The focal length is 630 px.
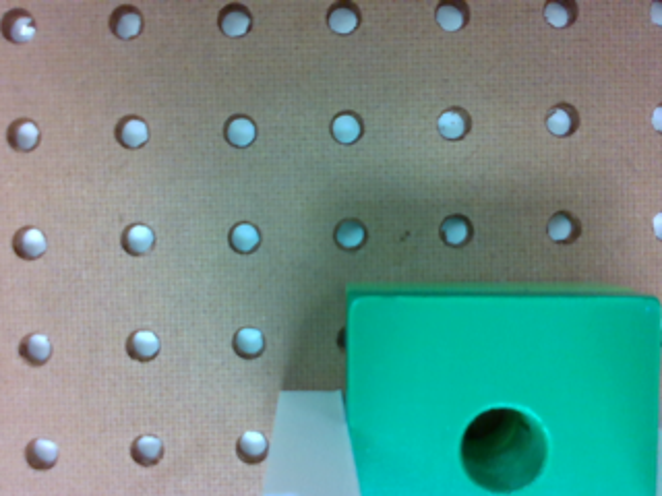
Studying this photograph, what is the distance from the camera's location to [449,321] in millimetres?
121

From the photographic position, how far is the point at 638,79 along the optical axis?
0.151 meters

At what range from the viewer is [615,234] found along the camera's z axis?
152mm

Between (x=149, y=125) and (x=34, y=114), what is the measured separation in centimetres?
2.7

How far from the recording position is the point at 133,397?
0.501ft

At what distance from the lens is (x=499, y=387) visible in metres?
0.121

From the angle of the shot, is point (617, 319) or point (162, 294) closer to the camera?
point (617, 319)

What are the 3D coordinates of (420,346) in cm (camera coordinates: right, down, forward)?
(1.7, 1.9, 12.1)

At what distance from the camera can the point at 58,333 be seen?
0.152m

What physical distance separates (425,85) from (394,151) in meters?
0.017

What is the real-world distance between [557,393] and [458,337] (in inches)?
0.85

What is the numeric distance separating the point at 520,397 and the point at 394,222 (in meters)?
0.050

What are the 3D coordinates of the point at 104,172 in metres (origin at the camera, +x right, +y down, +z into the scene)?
(-0.054, -0.017, 0.150)

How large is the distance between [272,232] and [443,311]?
0.049 meters

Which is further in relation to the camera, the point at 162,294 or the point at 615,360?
the point at 162,294

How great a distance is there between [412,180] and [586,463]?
0.071m

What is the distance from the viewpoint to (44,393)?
15.2cm

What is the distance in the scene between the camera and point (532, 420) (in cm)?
12.5

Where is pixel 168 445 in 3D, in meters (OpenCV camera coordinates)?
(-0.039, 0.048, 0.153)

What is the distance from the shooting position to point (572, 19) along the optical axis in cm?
15.1

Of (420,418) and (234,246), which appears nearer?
(420,418)
